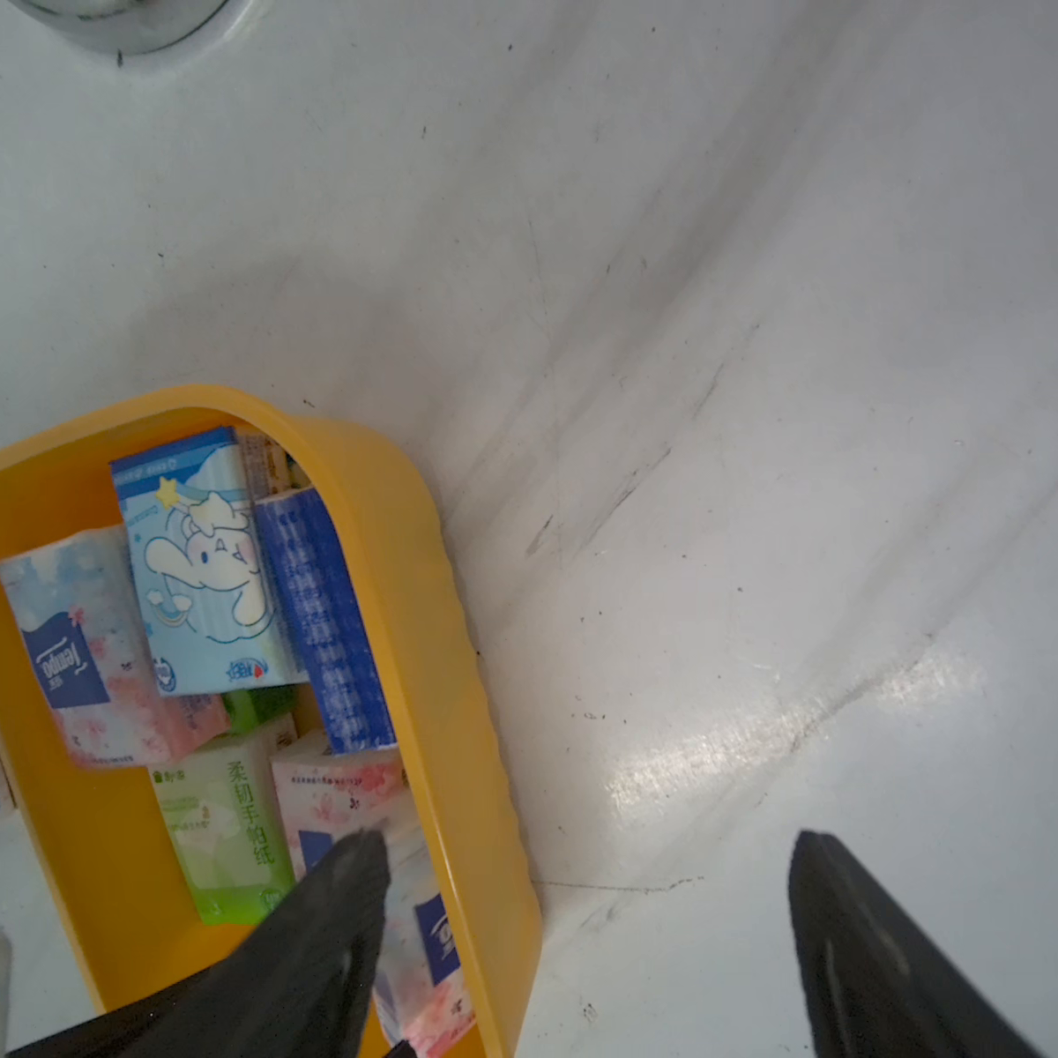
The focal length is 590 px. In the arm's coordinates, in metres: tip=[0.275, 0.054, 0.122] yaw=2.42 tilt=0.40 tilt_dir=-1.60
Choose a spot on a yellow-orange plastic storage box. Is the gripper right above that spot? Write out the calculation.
Yellow-orange plastic storage box: at (38, 494)
Where the gripper would land: (679, 638)
Gap right in the picture ≈ -0.201 m
Gap up in the picture ≈ 0.044 m
Picture right, in the arm's axes = (cos(yaw), sin(yaw)) = (cos(2.42), sin(2.42)) = (-0.751, 0.661)
Picture up, in the arm's axes = (-sin(yaw), cos(yaw)) = (-0.661, -0.751)
Move = gap right * picture right + gap up * picture up = -0.201 * (-0.751, 0.661) + 0.044 * (-0.661, -0.751) = (0.122, -0.166) m
Target = tip + move = (0.275, 0.054) + (0.122, -0.166) = (0.397, -0.112) m
Length of the move = sqrt(0.122^2 + (-0.166)^2) = 0.206 m
Lined up (within 0.02 m)? 0.206 >= 0.02, so no
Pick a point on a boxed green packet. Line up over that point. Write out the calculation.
Boxed green packet: at (214, 791)
Where the gripper would land: (679, 638)
Gap right in the picture ≈ -0.171 m
Gap up in the picture ≈ -0.063 m
Picture right, in the arm's axes = (cos(yaw), sin(yaw)) = (cos(2.42), sin(2.42)) = (-0.751, 0.661)
Picture up, in the arm's axes = (-sin(yaw), cos(yaw)) = (-0.661, -0.751)
Move = gap right * picture right + gap up * picture up = -0.171 * (-0.751, 0.661) + (-0.063) * (-0.661, -0.751) = (0.170, -0.066) m
Target = tip + move = (0.275, 0.054) + (0.170, -0.066) = (0.445, -0.012) m
Length of the move = sqrt(0.170^2 + (-0.066)^2) = 0.182 m
Lined up already (within 0.02 m)? 0.182 >= 0.02, so no
